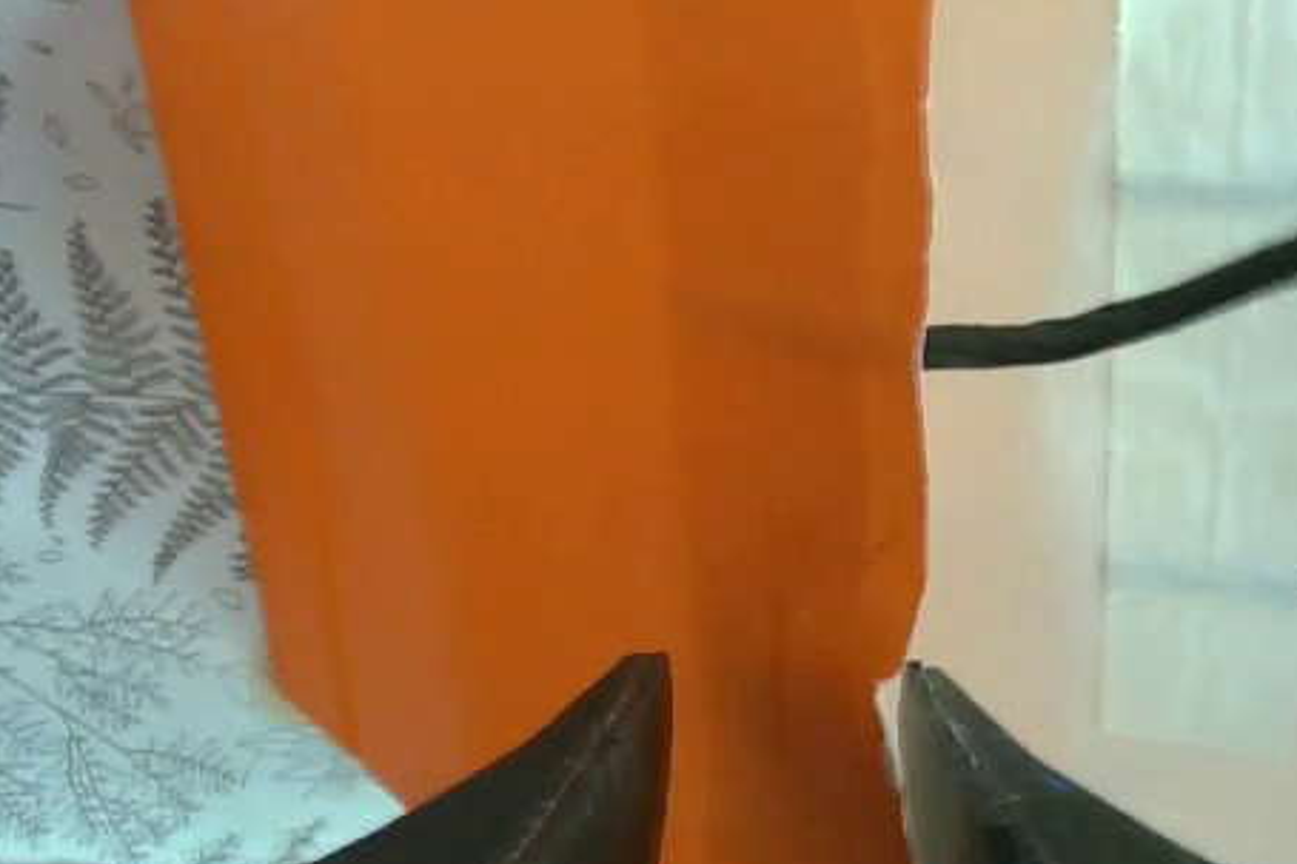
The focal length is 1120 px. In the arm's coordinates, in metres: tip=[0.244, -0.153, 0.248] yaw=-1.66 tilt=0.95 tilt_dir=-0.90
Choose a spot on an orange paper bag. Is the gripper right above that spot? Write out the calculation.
Orange paper bag: pixel (545, 141)
Spot straight below the gripper: (777, 685)
Offset right in the image ≈ -0.004 m
Offset up in the image ≈ 0.070 m
Image right, in the arm's axes = (cos(yaw), sin(yaw)) = (cos(-1.66), sin(-1.66)) = (-0.089, -0.996)
Image up, in the arm's axes = (-sin(yaw), cos(yaw)) = (0.996, -0.089)
Move = offset right · image right + offset up · image up = -0.004 · (-0.089, -0.996) + 0.070 · (0.996, -0.089) = (0.070, -0.002) m
Goal = tip + move = (0.244, -0.153) + (0.070, -0.002) = (0.314, -0.155) m
Distance to move = √(0.070² + (-0.002)²) = 0.070 m
Lined up (within 0.02 m)? 0.070 ≥ 0.02, so no
